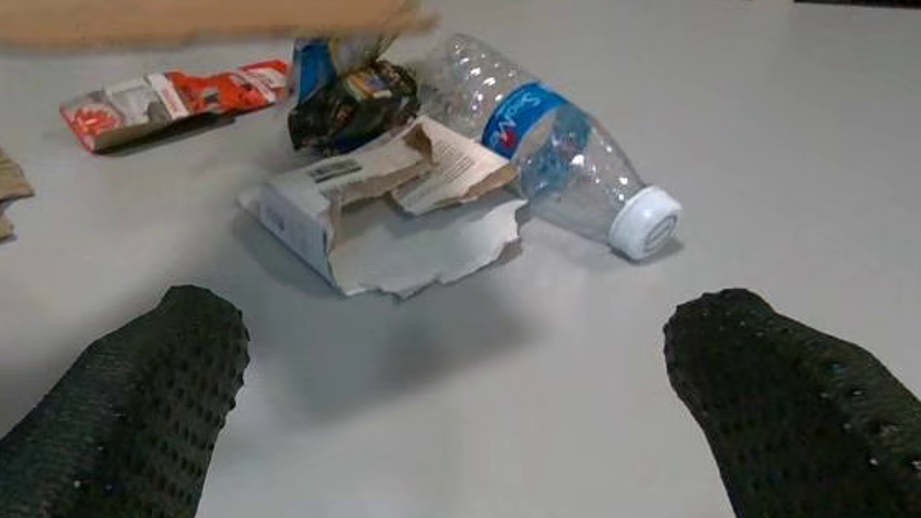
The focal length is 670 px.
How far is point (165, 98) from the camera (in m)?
0.408
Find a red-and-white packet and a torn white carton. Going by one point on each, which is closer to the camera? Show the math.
Red-and-white packet: pixel (116, 114), depth ≈ 39.0 cm
Torn white carton: pixel (403, 213), depth ≈ 30.7 cm
Depths: 30.7 < 39.0
Closer to the camera: torn white carton
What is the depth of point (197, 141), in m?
0.387
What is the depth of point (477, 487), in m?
0.195
